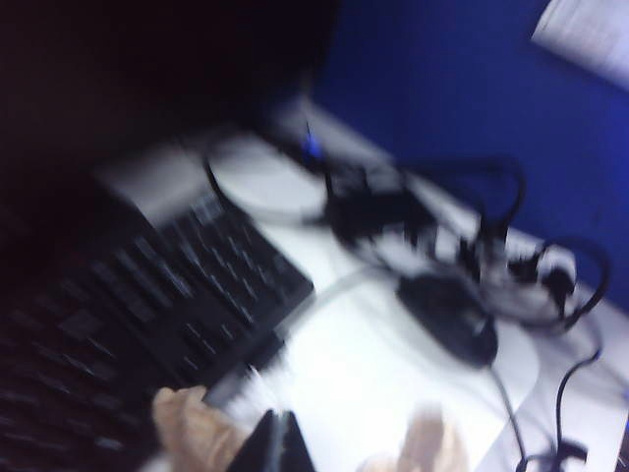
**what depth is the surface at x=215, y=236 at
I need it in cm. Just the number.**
41.2

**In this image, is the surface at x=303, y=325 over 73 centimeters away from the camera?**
No

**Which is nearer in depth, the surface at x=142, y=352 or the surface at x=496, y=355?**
surface at x=142, y=352

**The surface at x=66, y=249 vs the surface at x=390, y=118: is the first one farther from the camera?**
No

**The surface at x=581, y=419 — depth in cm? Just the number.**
44.5

